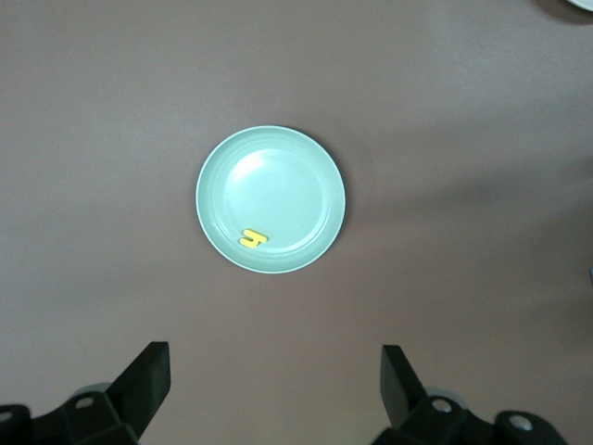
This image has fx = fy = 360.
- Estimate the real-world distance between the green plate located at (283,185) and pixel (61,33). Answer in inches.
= 13.6
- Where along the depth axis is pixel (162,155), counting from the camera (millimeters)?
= 495
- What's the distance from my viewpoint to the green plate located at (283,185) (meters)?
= 0.495
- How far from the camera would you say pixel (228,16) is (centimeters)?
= 44.9
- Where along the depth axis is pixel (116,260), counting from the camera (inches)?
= 21.1
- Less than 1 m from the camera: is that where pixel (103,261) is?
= Yes.
